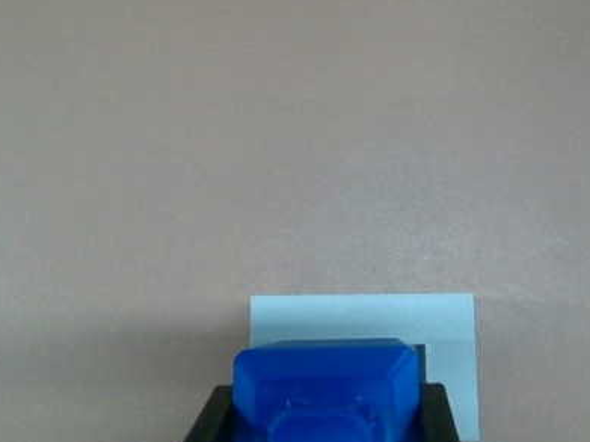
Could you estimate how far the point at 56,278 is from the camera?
333 mm

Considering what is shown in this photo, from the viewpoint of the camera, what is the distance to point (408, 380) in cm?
14.3

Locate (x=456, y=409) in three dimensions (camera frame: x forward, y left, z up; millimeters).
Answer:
(232, -66, -77)

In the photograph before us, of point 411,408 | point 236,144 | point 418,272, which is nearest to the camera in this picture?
point 411,408

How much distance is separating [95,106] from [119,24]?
5.1 centimetres

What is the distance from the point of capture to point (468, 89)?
12.82 inches

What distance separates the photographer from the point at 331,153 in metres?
0.328

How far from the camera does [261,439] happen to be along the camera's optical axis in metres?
0.141

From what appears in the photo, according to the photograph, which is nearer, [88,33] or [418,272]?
[418,272]

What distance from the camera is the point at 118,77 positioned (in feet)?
1.139

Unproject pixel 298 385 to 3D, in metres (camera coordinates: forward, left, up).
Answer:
(0.143, -0.001, -0.040)

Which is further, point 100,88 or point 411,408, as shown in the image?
point 100,88

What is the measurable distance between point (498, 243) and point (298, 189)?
115 millimetres

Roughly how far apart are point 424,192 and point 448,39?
0.306ft

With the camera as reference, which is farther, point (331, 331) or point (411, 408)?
point (331, 331)

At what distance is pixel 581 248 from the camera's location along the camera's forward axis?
12.05 inches

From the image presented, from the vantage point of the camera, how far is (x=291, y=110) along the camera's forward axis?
33.4 cm

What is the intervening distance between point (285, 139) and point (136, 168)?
0.085 meters

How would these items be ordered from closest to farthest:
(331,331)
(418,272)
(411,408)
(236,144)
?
(411,408) → (331,331) → (418,272) → (236,144)

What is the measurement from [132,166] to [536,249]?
0.230m

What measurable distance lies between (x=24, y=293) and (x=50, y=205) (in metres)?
0.049

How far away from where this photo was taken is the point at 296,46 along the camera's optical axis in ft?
1.114

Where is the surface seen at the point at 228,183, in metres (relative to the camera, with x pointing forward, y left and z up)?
(0.332, 0.036, 0.021)
